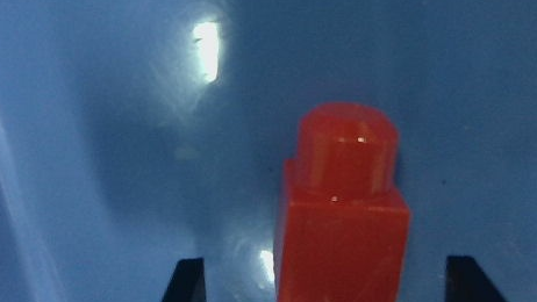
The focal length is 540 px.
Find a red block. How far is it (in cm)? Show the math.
Position in the image: (344, 216)
Edge pixels: (280, 214), (407, 230)
Apparent size = sqrt((407 - 280)^2 + (230 - 214)^2) = 128 px
Actual size: about 3.3 cm
Distance from the camera = focal length * actual size / apparent size = 540 * 3.3 / 128 = 13.9 cm
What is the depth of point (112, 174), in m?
0.16
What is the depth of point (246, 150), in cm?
16.2
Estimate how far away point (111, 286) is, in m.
0.17
